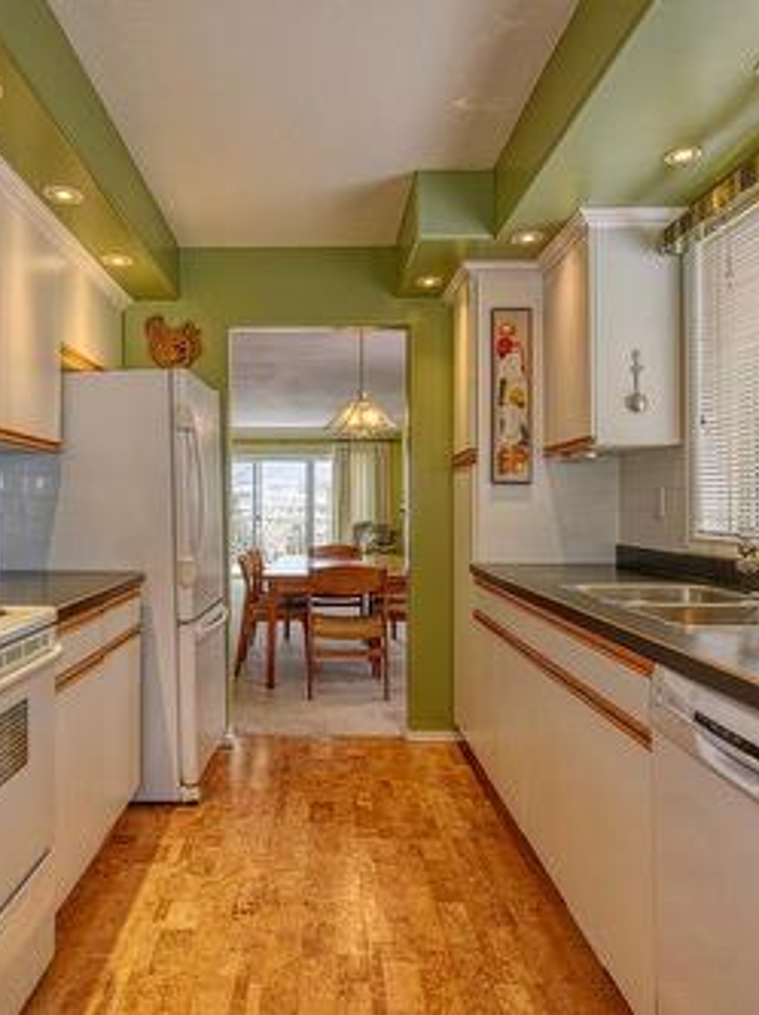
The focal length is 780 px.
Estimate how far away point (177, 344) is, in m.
3.709
